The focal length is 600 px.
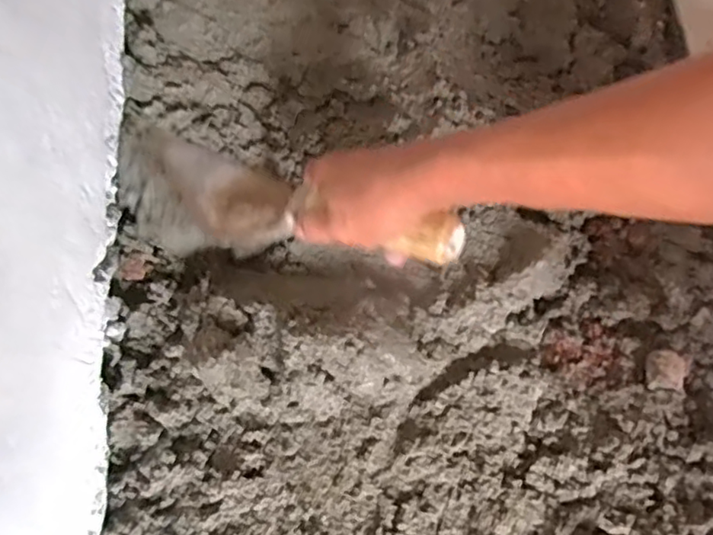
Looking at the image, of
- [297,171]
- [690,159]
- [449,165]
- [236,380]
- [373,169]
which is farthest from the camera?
[297,171]

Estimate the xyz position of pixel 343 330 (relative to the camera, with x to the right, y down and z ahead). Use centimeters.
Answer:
(-0.9, 4.6, 43.7)

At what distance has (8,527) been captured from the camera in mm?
326

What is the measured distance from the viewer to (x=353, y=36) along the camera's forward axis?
0.56 metres

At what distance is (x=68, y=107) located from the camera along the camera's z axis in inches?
17.02

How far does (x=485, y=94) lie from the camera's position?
540 mm

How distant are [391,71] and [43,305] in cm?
35.5

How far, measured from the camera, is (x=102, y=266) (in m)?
0.48

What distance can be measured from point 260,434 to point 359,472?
0.271 ft

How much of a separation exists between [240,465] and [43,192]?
0.24 metres

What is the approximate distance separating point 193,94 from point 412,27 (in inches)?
8.41

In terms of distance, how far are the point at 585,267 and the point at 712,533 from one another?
0.721ft

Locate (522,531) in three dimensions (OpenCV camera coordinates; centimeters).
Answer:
(12.4, 19.8, 45.1)

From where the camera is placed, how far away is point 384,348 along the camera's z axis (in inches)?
17.43

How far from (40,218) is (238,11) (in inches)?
11.62

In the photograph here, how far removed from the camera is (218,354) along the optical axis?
1.401 ft

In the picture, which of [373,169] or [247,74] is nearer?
[373,169]

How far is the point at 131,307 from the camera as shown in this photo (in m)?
0.52

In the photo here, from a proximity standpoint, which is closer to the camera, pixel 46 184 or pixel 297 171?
pixel 46 184

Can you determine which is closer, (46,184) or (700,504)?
(46,184)

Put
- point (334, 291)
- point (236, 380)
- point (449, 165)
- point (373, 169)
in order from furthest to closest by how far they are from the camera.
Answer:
point (334, 291) → point (236, 380) → point (373, 169) → point (449, 165)

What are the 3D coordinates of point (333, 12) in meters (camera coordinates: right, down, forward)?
(-0.022, -0.237, 0.561)

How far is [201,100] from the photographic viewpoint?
55.1 cm
